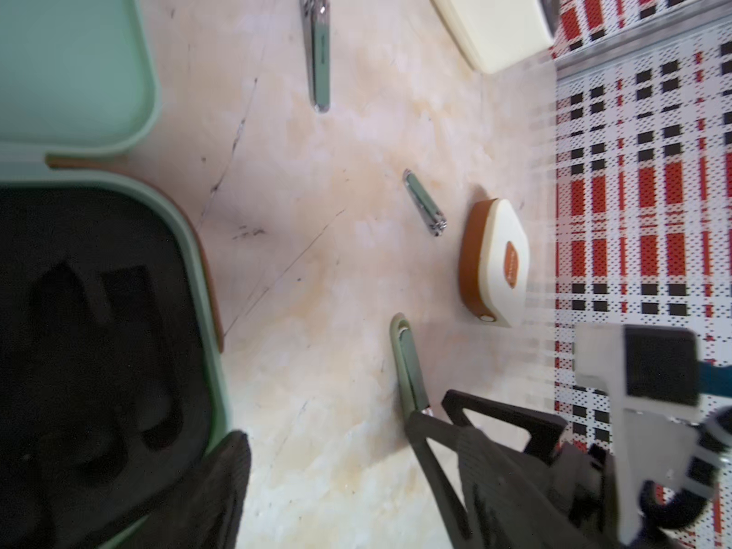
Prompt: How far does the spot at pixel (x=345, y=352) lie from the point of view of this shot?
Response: 179 millimetres

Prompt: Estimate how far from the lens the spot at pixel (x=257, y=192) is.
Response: 137 millimetres

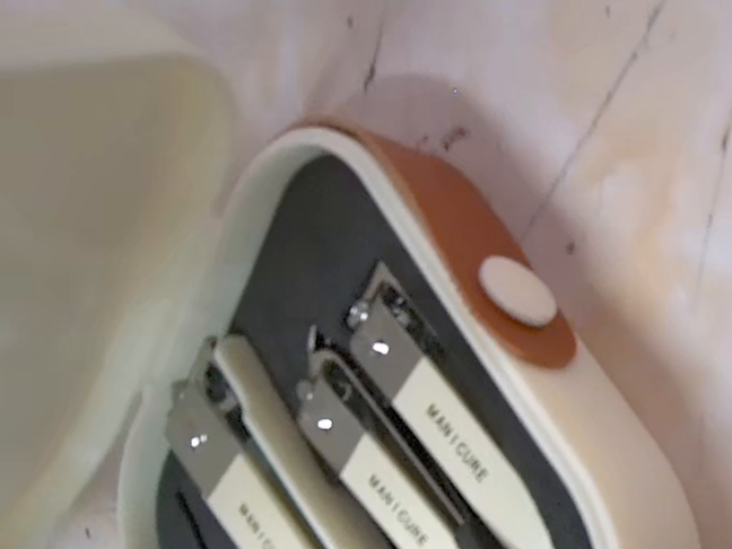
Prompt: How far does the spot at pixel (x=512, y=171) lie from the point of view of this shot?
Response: 127 millimetres

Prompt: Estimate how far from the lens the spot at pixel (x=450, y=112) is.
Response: 139 millimetres

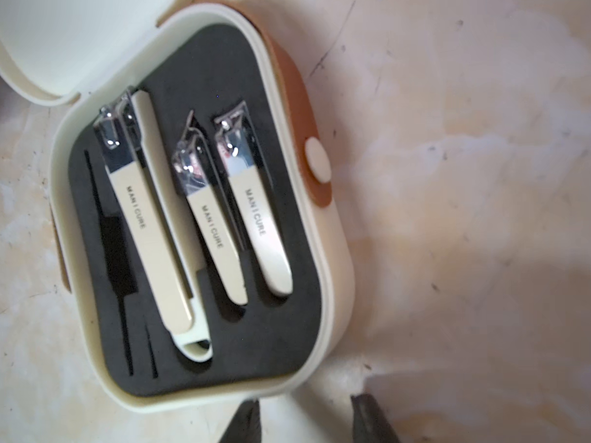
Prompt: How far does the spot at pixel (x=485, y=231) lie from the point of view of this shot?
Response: 83 millimetres

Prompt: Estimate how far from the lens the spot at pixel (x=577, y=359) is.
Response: 74 millimetres

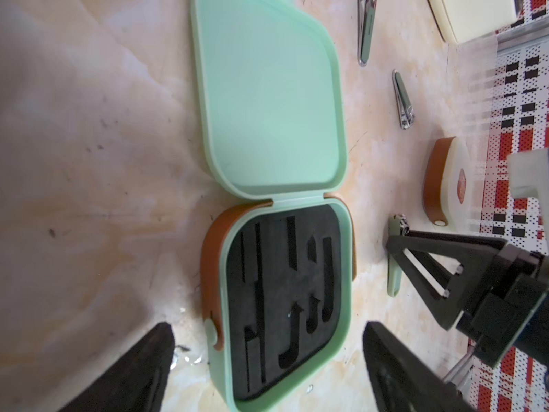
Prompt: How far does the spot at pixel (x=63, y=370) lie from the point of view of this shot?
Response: 82 millimetres

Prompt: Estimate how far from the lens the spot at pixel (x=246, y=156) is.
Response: 121 millimetres

